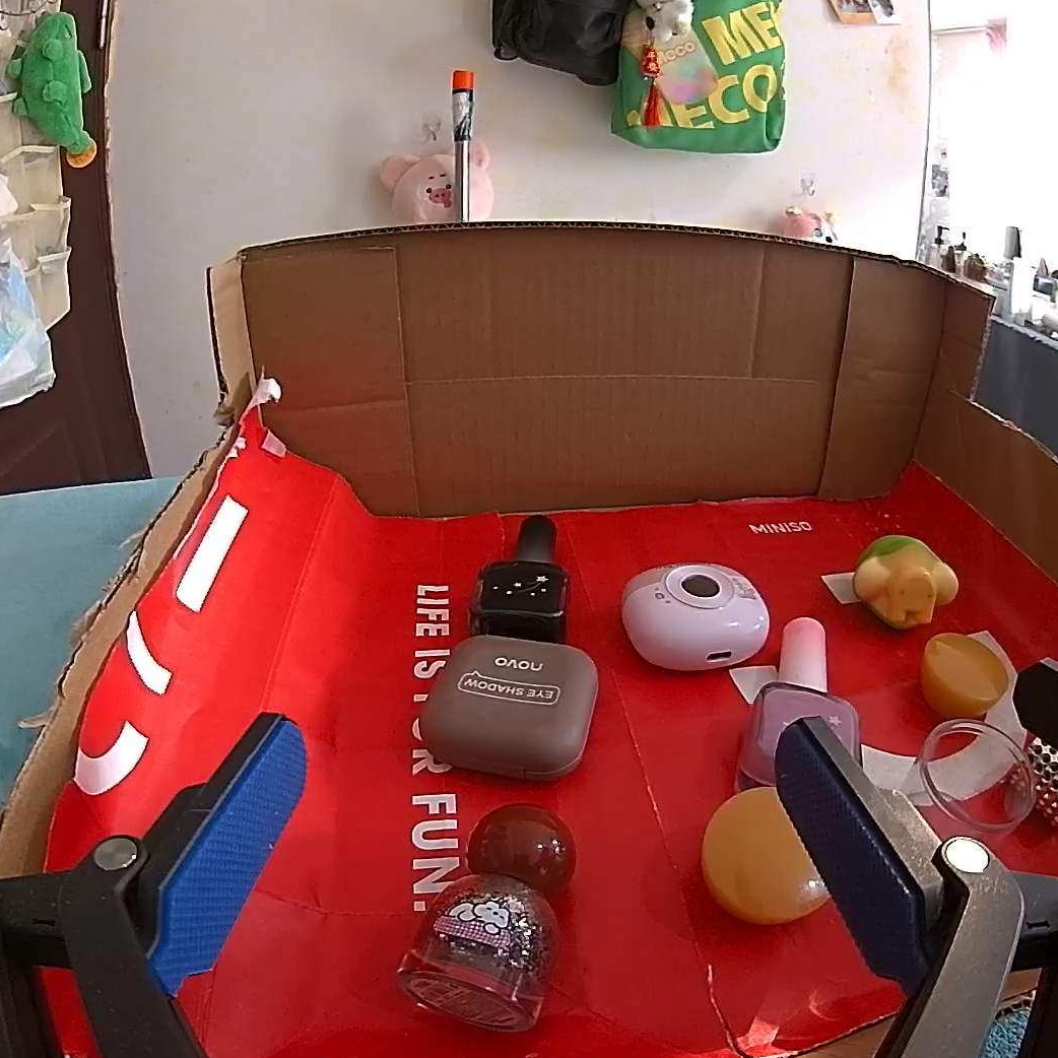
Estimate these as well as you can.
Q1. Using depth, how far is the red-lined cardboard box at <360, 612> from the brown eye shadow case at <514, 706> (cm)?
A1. Around 8.8 centimeters.

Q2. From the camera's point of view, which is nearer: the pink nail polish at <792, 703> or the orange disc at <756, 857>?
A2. The nearer one is the orange disc.

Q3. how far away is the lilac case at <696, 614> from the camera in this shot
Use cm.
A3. Roughly 20.3 centimeters.

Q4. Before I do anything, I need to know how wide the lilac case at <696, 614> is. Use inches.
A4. 2.0 inches or so.

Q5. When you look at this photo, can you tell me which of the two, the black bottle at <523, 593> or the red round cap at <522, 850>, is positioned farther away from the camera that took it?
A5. That's the black bottle.

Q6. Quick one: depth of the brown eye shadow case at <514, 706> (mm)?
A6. Around 175 millimeters.

